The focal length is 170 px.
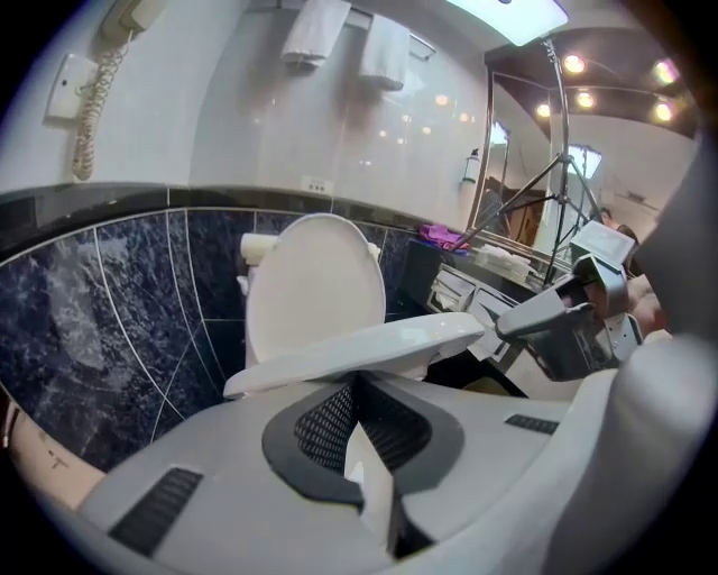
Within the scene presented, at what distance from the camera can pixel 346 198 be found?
20.80 inches

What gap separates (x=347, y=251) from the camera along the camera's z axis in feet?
1.338

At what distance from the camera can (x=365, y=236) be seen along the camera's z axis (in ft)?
2.006

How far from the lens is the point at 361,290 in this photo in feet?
1.449

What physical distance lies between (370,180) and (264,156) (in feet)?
1.142

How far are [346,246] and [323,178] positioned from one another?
266 millimetres

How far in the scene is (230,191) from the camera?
0.397 metres

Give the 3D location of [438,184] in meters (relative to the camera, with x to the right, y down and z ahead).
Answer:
(0.351, -0.428, 0.612)

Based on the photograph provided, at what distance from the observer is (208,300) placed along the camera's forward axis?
504 mm

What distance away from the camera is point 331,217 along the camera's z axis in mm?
371

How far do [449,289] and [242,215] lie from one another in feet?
2.273

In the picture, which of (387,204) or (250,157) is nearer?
(250,157)

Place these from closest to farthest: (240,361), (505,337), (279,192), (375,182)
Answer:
(505,337)
(279,192)
(375,182)
(240,361)

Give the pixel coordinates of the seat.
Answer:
(369,348)

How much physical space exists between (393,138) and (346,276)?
0.524m

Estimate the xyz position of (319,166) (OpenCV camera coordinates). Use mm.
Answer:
(-111, -370, 457)

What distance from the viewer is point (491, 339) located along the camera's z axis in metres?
0.370

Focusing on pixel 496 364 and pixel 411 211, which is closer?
pixel 496 364
